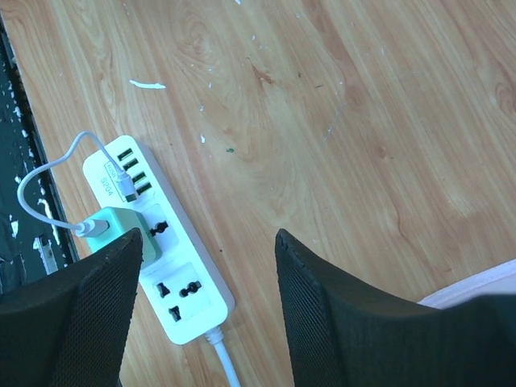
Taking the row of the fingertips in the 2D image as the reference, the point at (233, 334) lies below it.
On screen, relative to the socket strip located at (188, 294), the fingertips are higher.
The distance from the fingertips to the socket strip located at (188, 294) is 11.3cm.
